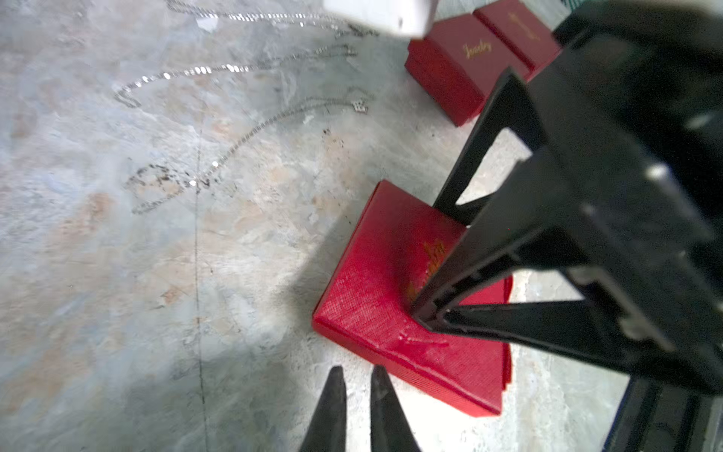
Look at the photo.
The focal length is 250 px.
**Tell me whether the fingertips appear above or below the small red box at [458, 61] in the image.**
Below.

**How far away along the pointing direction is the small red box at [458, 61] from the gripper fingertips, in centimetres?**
Approx. 18.4 centimetres.

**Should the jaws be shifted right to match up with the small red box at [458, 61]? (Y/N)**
Y.

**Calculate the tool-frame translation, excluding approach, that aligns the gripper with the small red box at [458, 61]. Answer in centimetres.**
Right by 8.4 centimetres; up by 11.0 centimetres.

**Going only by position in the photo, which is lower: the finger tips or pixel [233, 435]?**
Pixel [233, 435].

